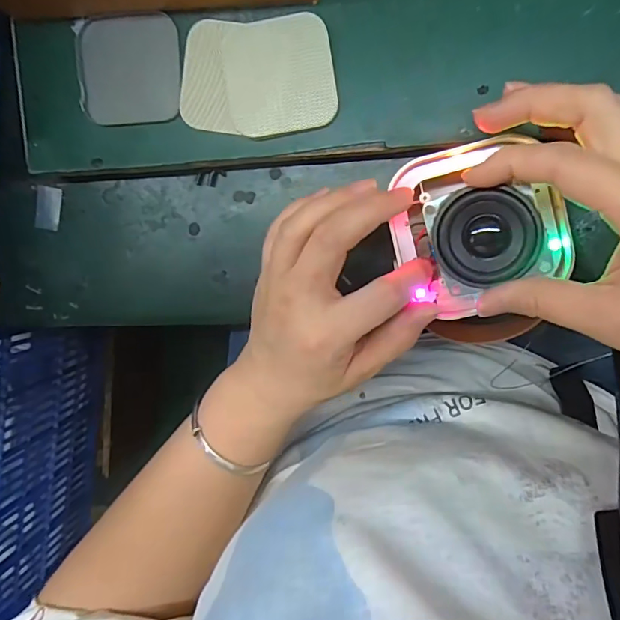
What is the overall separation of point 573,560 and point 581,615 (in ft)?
0.065

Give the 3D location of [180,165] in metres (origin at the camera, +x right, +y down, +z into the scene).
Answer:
(-0.083, -0.094, 0.302)

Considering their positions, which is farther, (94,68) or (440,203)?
(94,68)

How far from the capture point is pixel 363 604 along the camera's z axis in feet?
0.618

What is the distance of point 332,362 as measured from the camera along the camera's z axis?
24.7 cm

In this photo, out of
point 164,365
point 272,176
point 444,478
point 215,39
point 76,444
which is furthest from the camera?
point 164,365

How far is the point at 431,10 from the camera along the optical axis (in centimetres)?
25.9

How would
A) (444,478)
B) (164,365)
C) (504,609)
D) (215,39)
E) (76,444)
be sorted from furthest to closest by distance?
(164,365) → (76,444) → (215,39) → (444,478) → (504,609)

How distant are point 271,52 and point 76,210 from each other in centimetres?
18.4

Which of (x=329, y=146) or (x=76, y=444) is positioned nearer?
(x=329, y=146)

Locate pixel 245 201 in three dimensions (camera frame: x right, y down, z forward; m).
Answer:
(-0.044, -0.075, 0.322)

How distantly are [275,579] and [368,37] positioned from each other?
28.2 centimetres

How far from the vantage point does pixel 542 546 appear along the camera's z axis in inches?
7.95

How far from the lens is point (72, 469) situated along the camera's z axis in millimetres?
905

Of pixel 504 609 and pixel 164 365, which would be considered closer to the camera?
pixel 504 609

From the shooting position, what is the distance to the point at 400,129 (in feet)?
0.896

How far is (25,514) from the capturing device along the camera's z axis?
2.653 feet

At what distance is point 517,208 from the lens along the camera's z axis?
0.217 metres

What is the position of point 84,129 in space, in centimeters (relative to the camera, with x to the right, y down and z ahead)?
(-14.5, -11.7, 30.2)

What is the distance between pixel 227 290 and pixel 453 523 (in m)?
0.203

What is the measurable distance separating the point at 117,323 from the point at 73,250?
0.062 meters

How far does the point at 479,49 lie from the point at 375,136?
0.252ft

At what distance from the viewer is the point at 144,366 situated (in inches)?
38.63
